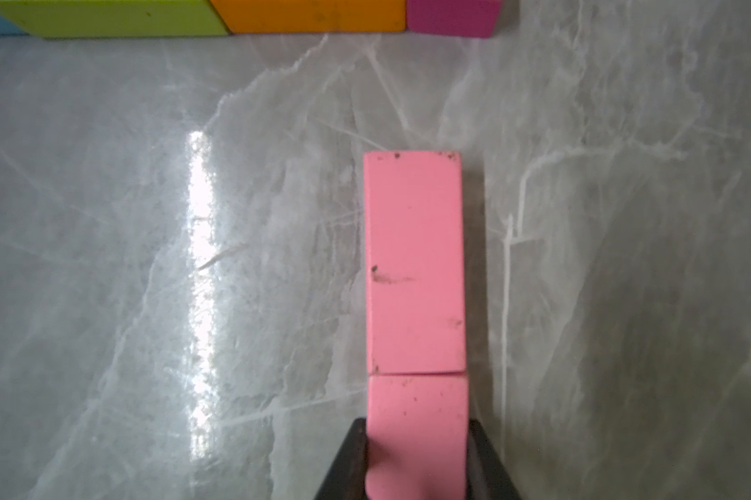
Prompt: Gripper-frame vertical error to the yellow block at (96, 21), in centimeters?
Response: Up 10.9 cm.

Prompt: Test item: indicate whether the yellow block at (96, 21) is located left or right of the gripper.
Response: Left.

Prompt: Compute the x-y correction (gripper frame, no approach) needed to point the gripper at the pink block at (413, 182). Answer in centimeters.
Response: Left 0.2 cm / up 6.9 cm.

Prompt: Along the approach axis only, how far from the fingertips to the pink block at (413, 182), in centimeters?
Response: 2.5 cm.

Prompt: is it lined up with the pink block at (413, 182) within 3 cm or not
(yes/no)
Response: No.

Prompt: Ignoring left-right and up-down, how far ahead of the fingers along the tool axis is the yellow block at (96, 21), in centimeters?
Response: 4.8 cm.

